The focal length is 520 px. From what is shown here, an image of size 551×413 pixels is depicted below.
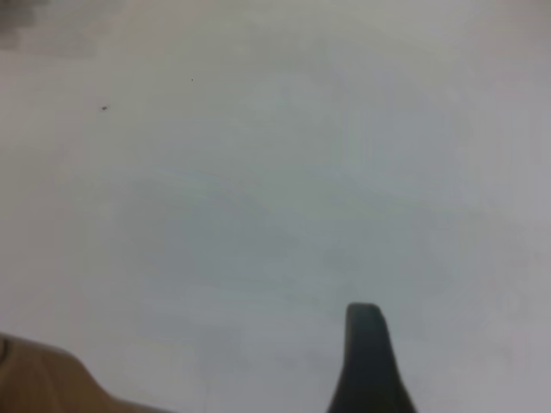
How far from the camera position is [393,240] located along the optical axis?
0.480m

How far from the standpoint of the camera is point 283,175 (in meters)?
0.511

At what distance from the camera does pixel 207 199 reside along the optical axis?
1.620 feet

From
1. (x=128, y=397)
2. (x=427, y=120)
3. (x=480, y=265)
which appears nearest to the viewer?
(x=128, y=397)

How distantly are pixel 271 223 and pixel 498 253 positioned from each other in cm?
20.8

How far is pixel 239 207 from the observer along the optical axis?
491 millimetres

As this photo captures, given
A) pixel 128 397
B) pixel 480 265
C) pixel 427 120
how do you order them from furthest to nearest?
pixel 427 120 > pixel 480 265 > pixel 128 397

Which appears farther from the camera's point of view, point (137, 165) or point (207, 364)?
point (137, 165)

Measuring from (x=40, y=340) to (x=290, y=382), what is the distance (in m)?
0.201

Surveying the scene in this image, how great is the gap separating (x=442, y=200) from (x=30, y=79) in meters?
0.442

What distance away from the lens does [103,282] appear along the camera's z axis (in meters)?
0.447

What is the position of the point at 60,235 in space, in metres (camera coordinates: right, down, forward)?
(-0.187, 0.022, 0.468)

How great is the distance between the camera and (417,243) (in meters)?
0.479

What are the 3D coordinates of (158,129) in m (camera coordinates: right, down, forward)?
(-0.114, -0.083, 0.534)

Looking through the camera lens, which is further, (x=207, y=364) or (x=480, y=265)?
(x=480, y=265)

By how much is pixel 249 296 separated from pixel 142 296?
9.0 centimetres

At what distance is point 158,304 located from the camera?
439 millimetres

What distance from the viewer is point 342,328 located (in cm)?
43.6

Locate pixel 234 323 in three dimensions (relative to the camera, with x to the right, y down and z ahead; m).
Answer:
(-0.030, 0.094, 0.433)

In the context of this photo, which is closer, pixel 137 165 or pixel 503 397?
pixel 503 397

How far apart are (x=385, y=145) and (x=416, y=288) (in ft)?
0.512

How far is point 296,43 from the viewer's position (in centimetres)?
60.6
